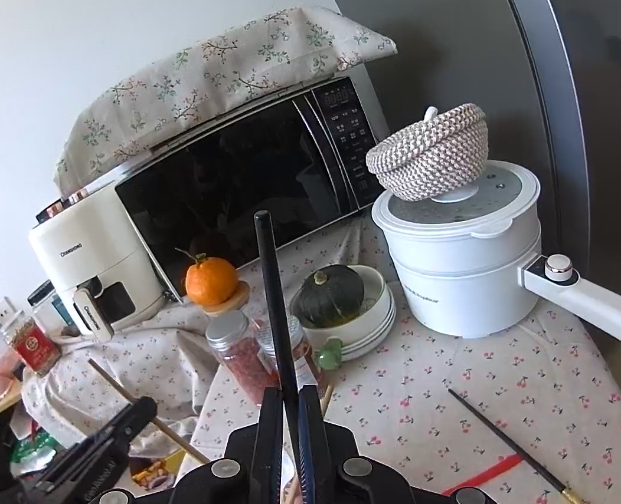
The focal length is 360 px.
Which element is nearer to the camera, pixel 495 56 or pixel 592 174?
pixel 592 174

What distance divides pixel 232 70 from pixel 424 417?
0.562 m

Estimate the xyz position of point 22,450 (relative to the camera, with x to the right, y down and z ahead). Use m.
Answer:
(-0.813, 0.525, 0.664)

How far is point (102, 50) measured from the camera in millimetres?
706

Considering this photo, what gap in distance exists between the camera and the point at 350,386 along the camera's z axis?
470 mm

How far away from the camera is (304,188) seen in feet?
2.068

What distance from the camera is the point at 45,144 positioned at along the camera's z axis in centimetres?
73.6

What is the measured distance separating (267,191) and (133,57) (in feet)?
1.795

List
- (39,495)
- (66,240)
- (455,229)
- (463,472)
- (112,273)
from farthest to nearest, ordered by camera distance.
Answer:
(112,273) > (66,240) > (455,229) > (463,472) > (39,495)

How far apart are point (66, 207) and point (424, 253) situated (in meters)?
0.632

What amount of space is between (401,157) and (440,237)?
10.6 centimetres

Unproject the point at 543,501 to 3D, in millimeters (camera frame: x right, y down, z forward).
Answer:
(230, 225, 231)

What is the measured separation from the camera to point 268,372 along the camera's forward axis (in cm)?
46.5

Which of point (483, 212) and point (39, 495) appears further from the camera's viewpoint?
point (483, 212)

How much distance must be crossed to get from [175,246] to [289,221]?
20.5 cm

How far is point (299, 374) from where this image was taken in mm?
442

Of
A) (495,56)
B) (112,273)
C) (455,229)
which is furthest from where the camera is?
(112,273)

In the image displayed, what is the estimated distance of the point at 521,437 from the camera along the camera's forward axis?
0.305m

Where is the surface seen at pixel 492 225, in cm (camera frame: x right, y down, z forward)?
(19.4, -3.4, 35.6)

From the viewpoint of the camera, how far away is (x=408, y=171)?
429 mm

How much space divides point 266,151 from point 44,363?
67.4cm

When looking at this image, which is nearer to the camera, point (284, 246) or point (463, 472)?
point (463, 472)

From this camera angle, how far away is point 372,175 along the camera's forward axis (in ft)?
2.140
